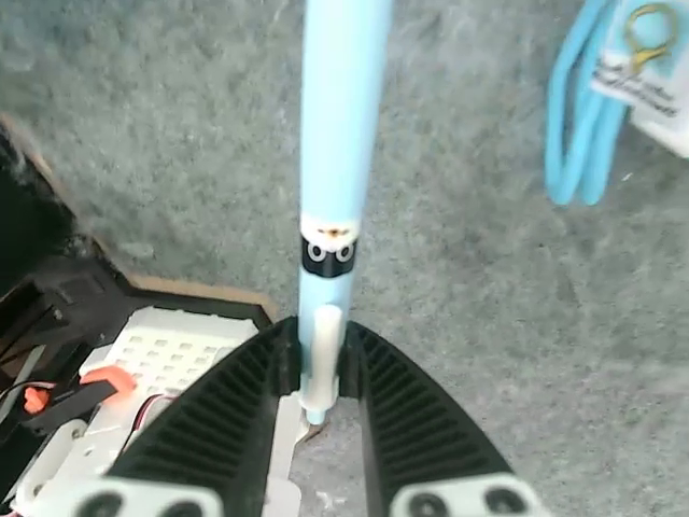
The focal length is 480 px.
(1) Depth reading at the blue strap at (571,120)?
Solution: 163 mm.
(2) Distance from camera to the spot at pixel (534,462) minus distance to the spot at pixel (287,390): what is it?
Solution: 147 mm.
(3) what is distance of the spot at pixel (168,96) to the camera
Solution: 173 mm.
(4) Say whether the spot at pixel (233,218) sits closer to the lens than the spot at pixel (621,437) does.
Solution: Yes.
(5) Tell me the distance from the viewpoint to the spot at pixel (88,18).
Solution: 162 mm.
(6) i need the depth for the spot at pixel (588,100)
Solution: 154 mm.
